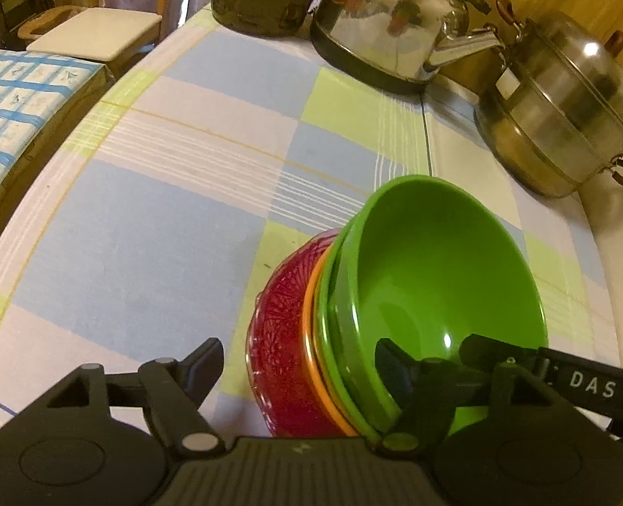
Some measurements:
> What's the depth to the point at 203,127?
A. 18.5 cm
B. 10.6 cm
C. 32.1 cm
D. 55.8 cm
C
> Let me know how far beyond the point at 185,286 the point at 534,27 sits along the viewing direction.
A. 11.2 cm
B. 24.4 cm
A
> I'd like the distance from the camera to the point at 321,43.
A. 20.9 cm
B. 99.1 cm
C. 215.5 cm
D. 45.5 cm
D
